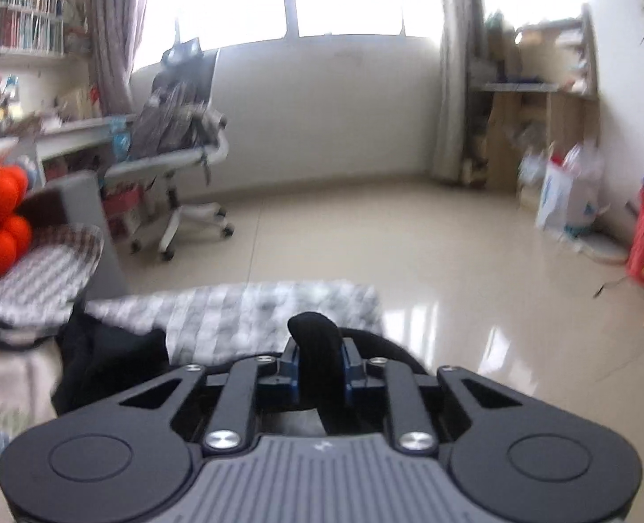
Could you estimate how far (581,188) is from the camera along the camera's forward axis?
1.090 meters

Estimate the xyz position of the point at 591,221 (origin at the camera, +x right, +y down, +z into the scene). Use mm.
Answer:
(1252, -189, 1148)

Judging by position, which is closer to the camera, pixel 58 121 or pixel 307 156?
pixel 58 121

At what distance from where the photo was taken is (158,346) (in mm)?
213

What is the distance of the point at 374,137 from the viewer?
2098mm

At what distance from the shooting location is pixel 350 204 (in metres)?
1.860

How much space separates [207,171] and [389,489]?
1567mm

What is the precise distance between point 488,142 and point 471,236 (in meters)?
0.862

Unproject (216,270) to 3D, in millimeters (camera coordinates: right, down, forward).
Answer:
(-419, 36, 1274)

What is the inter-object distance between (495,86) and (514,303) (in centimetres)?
147.2

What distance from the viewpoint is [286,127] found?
6.628 feet

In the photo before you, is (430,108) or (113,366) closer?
(113,366)

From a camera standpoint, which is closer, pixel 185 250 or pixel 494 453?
pixel 494 453

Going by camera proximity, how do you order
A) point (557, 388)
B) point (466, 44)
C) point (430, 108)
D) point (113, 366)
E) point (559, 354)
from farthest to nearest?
point (430, 108)
point (466, 44)
point (559, 354)
point (557, 388)
point (113, 366)

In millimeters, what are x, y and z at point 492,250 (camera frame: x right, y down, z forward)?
(715, -49, 1255)

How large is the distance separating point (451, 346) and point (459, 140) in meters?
1.602

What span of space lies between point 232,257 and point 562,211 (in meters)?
1.500

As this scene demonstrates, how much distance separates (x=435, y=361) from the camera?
0.760 metres

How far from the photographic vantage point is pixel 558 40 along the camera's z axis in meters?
1.197

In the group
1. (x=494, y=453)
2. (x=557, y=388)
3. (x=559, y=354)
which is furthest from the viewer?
(x=559, y=354)

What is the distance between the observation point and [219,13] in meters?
1.660

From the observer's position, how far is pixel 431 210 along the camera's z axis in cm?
171.2

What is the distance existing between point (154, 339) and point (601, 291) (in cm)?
132.7
